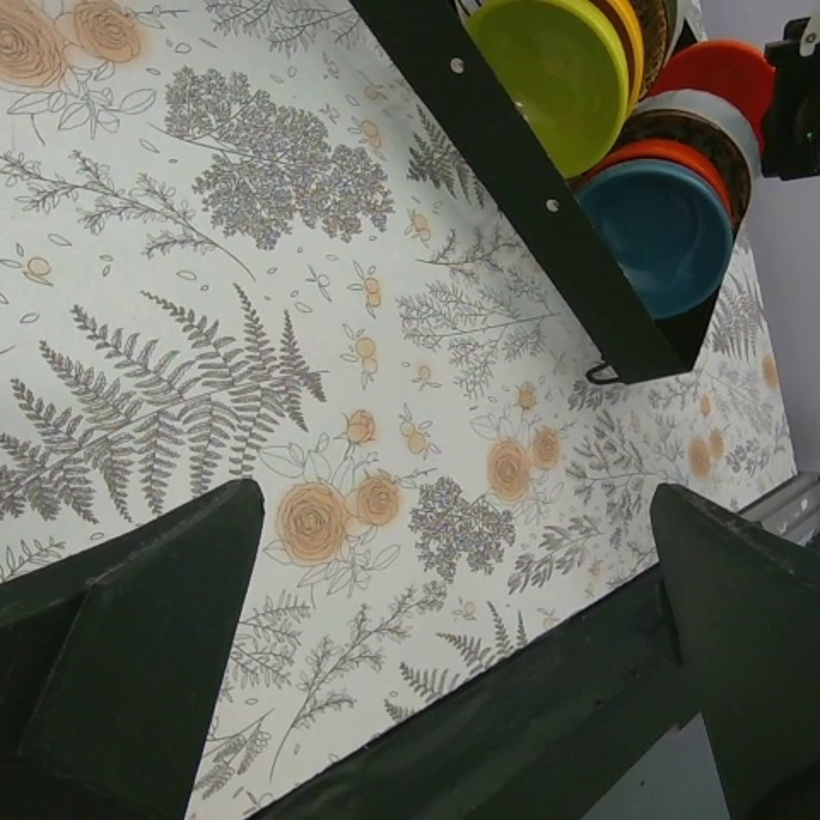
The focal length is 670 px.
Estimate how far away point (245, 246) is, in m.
0.32
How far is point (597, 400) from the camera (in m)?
0.51
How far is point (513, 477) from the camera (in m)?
0.43
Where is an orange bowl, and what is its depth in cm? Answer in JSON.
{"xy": [648, 149], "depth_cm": 42.9}
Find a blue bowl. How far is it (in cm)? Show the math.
Position in the image: (663, 221)
Endpoints: (625, 162), (710, 295)
Size in the image = √((710 - 625)² + (295 - 162)²) = 158 px
Real size ≈ 10.7 cm
Depth = focal length × real size / size in the image = 670 × 10.7 / 158 = 45.4 cm
